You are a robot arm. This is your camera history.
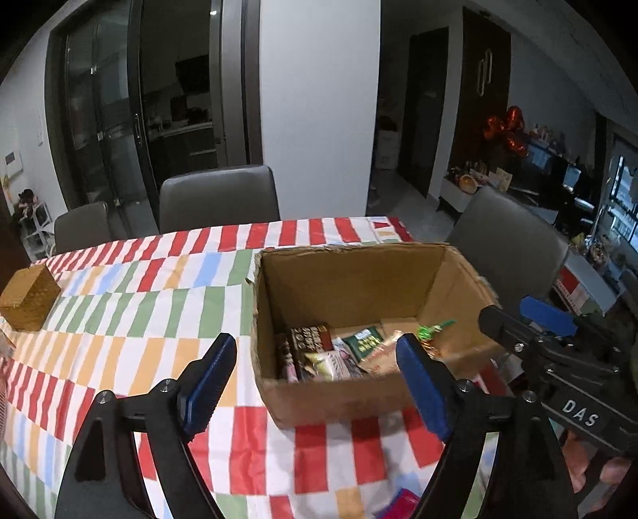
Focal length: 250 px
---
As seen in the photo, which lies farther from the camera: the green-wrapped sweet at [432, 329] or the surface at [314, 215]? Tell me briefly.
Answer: It would be the surface at [314, 215].
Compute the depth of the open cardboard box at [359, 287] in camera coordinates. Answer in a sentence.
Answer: The camera is 297 mm from the open cardboard box at [359, 287].
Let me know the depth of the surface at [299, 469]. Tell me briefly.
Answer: 206 mm or so.
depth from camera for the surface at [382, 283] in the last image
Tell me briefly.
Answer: About 298 mm from the camera.
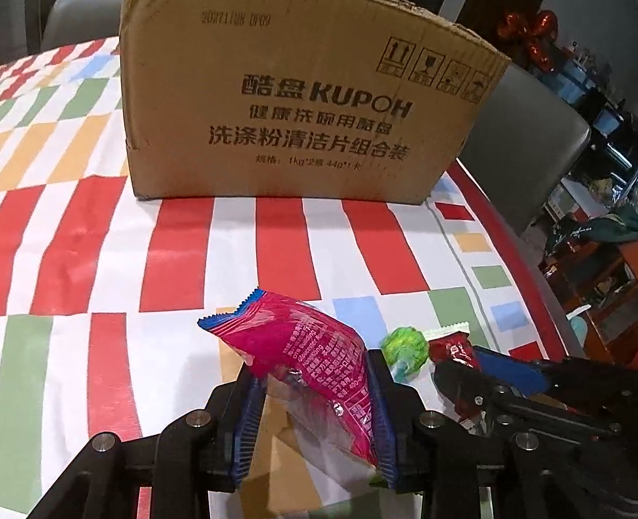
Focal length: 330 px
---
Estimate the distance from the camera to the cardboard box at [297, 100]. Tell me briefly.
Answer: Around 166 mm.
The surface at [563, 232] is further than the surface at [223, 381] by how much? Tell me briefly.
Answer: By about 342 mm.
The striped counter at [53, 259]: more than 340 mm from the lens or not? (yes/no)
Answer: No.
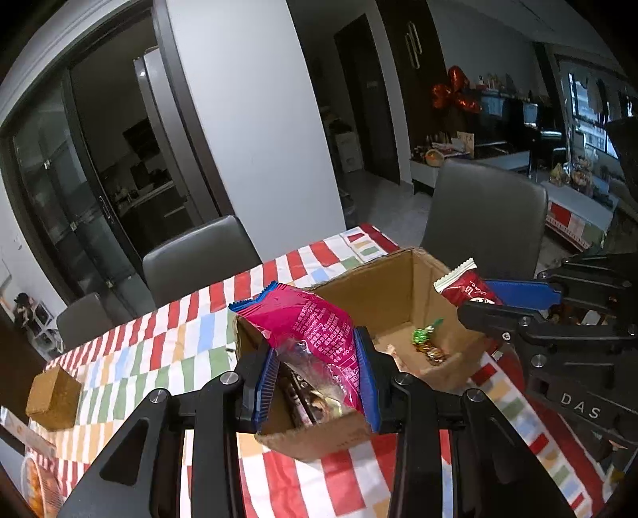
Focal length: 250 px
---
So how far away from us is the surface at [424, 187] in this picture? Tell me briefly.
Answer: 2250 mm.
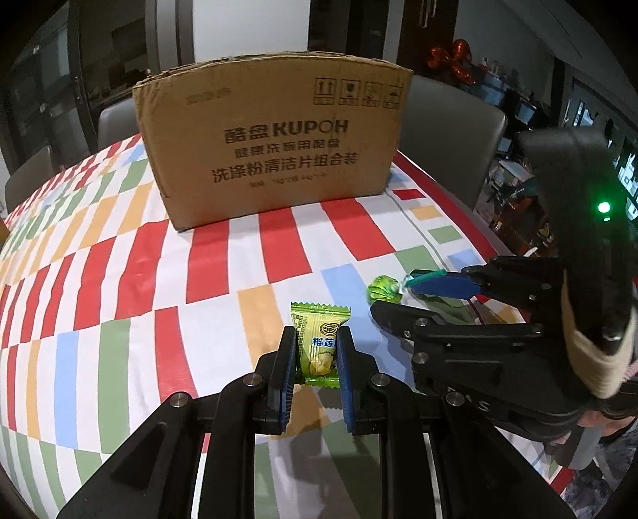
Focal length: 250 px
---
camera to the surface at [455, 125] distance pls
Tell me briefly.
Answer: Approximately 503 mm.
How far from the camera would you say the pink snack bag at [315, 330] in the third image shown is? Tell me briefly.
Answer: About 100 mm.
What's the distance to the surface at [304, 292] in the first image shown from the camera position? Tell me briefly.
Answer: 291 mm, roughly.
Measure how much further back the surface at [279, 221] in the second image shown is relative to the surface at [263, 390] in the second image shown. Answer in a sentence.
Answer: The surface at [279, 221] in the second image shown is farther by 115 mm.
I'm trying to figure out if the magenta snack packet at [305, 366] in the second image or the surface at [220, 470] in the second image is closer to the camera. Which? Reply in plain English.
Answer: The surface at [220, 470] in the second image, by the look of it.
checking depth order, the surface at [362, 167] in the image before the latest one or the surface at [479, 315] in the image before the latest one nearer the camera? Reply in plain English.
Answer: The surface at [479, 315] in the image before the latest one.
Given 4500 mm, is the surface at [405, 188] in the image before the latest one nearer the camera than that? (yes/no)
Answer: Yes.
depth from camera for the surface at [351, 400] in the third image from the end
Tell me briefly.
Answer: Somewhere near 96 mm.
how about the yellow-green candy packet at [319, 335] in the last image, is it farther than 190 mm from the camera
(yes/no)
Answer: No.
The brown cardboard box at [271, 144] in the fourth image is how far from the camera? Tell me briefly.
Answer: Looks like 178 mm.
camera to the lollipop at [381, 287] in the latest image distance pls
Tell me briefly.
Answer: Approximately 166 mm.
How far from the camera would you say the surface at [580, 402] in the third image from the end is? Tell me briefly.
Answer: Looks like 125 mm.
